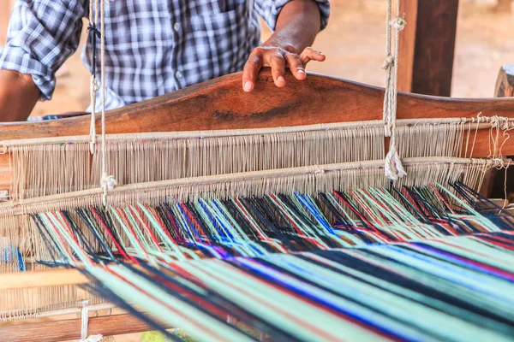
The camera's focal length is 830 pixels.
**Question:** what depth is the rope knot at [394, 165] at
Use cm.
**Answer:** 105.3 centimetres

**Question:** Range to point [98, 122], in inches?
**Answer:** 38.5 inches

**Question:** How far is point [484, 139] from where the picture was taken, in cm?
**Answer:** 108.3 centimetres

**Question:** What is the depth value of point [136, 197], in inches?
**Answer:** 39.4 inches

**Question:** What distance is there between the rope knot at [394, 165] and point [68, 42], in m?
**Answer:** 0.622 metres

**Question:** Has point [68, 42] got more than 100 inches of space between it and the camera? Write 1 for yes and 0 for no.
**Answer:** 0

